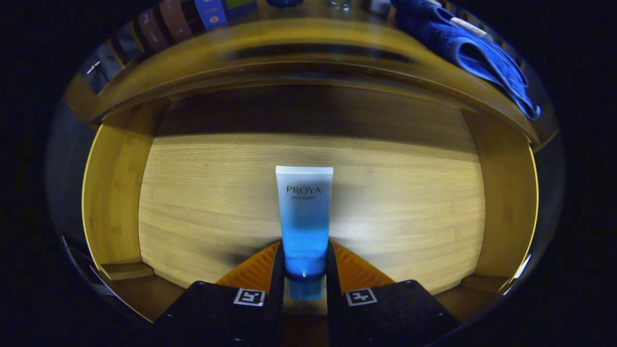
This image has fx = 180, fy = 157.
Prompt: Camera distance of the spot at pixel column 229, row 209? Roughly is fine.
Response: about 17cm

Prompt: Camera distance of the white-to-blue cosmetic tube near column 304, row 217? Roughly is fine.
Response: about 11cm

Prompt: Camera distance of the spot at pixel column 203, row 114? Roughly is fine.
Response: about 21cm

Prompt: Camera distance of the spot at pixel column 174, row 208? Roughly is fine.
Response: about 17cm

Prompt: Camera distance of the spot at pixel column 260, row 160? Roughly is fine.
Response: about 19cm

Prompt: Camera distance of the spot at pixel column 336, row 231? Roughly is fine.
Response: about 16cm

